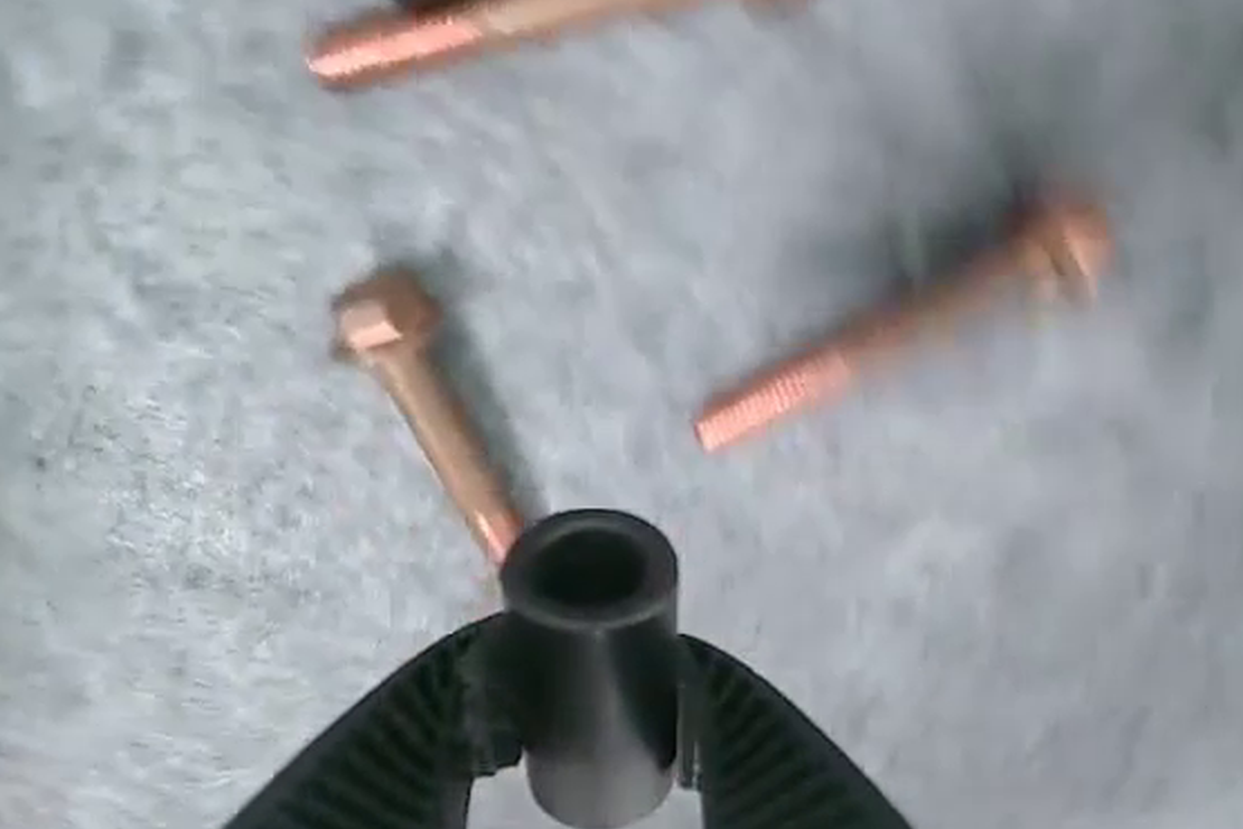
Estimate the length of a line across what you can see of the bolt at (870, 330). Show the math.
Physical span ≈ 6.6 cm
Opposite edges: (733, 387), (1108, 232)
Span in the image = √((1108 - 733)² + (387 - 232)²) = 406 px
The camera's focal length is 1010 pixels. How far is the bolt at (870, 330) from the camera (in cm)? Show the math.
Distance from the camera = focal length × physical span / span in the image = 1010 × 6.6 / 406 = 16.4 cm
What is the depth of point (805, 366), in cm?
17.8
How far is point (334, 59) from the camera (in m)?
0.155
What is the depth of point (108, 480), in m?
0.203
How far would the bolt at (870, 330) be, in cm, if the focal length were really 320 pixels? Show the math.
Distance from the camera = focal length × physical span / span in the image = 320 × 6.6 / 406 = 5.2 cm
